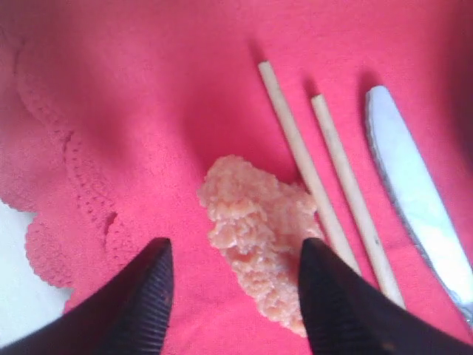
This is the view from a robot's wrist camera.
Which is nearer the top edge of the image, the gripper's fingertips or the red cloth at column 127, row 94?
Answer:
The red cloth at column 127, row 94.
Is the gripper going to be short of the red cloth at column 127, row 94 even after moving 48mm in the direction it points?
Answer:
No.
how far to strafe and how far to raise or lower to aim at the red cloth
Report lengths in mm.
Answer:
Left 40mm; up 48mm.
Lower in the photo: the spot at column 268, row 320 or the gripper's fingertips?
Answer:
The spot at column 268, row 320.
